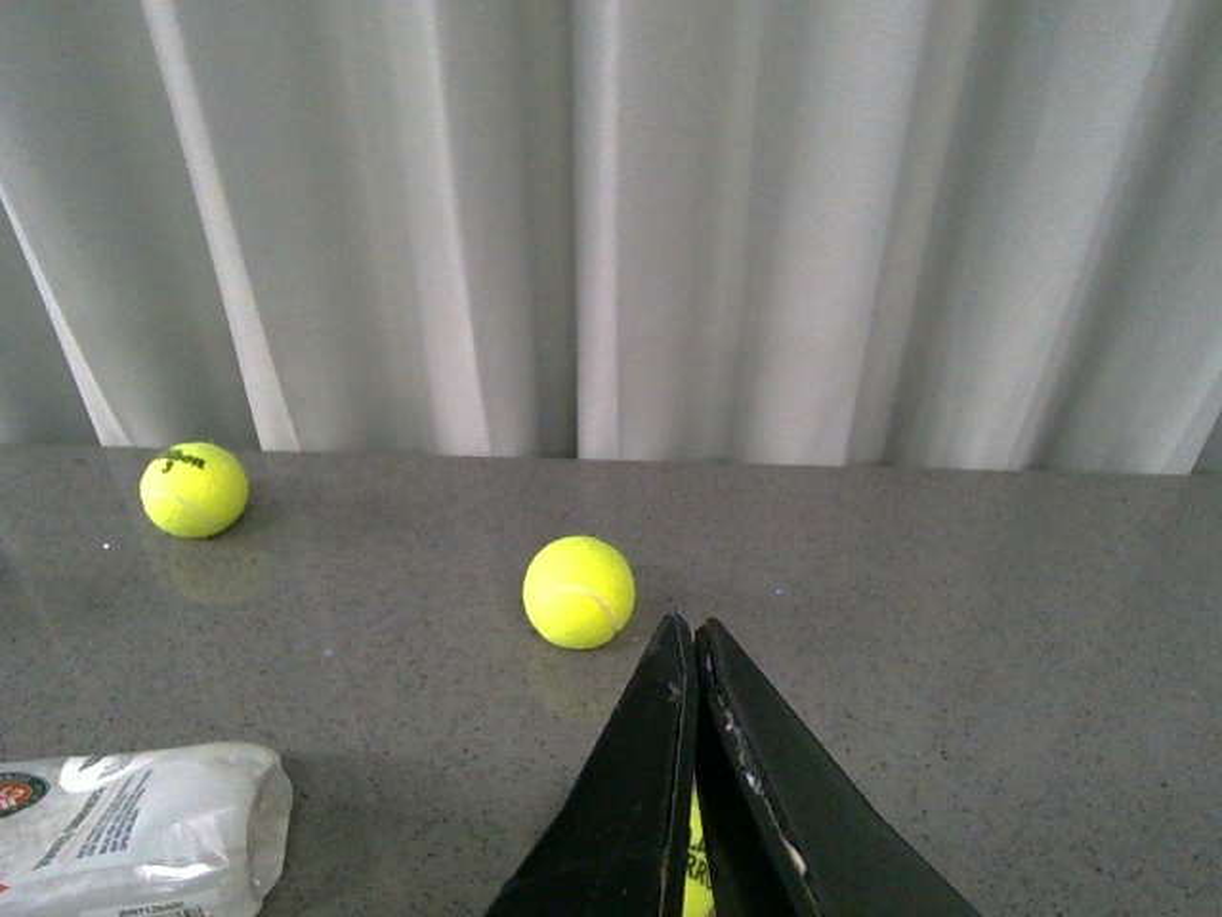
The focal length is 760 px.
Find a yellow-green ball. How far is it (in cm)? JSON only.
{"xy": [579, 591], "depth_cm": 43.5}
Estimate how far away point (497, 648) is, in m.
0.470
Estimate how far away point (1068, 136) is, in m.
0.517
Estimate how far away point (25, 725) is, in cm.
41.8
